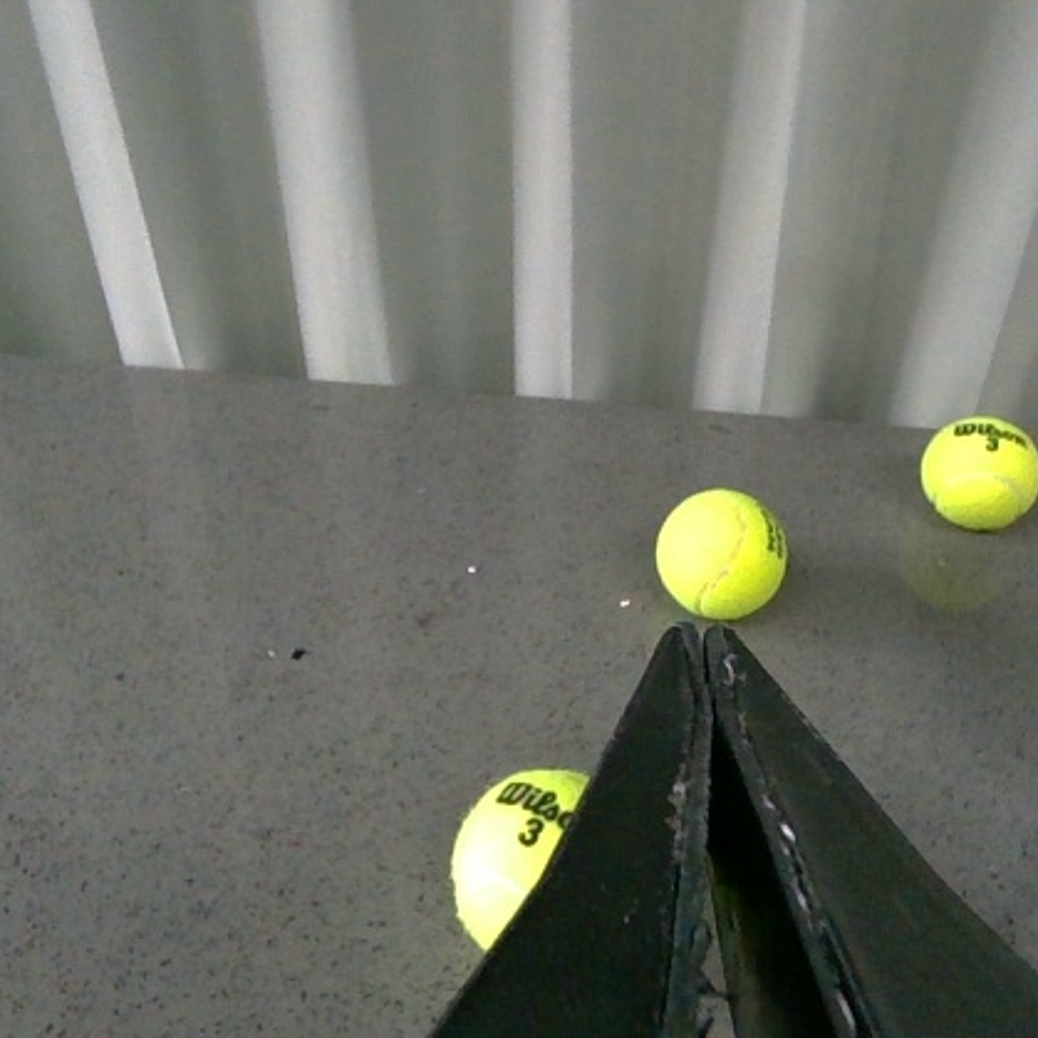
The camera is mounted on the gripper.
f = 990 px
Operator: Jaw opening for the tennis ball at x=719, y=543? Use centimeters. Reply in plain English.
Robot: It's about 6.6 centimeters across.
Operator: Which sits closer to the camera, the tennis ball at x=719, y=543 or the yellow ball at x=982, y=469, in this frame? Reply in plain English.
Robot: The tennis ball, by the look of it.
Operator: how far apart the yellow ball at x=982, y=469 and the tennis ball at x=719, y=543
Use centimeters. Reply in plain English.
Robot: I'd say 18.9 centimeters.
